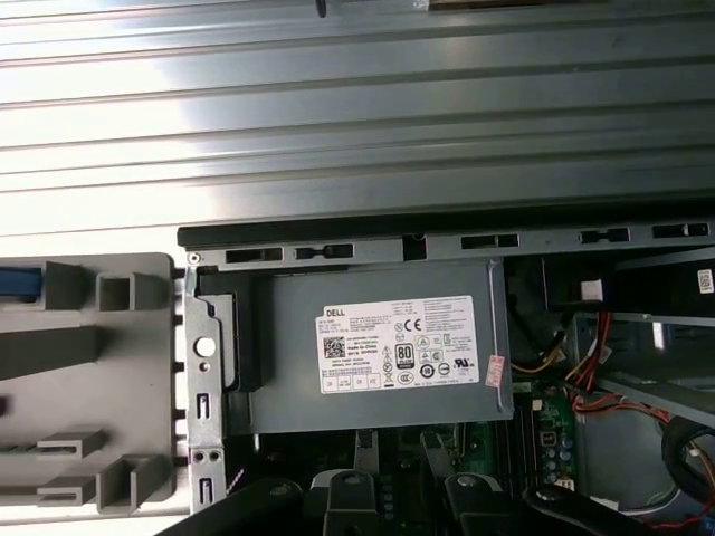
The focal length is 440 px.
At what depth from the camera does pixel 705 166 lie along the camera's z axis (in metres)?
0.375

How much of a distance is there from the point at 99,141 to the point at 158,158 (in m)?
0.055

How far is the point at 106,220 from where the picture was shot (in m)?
0.381

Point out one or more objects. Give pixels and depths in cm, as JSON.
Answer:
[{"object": "holder", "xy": [89, 380], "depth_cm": 36.7}]

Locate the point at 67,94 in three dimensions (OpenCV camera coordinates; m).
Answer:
(-0.256, -0.158, 0.387)

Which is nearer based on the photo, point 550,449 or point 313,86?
point 550,449

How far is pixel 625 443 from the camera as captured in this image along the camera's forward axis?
36.0 cm

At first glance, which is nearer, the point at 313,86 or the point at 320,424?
the point at 320,424

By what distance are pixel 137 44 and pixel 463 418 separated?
407 mm

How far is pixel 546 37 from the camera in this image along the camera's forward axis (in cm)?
38.4

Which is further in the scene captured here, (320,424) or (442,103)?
(442,103)

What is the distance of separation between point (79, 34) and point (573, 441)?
548mm

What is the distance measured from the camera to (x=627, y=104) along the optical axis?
14.95 inches

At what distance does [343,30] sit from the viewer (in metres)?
0.386

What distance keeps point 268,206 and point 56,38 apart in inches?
9.63

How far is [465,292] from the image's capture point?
21.7 centimetres

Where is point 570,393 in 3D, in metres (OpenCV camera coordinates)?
(0.160, 0.091, 0.330)

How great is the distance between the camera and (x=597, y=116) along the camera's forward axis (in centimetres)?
37.9
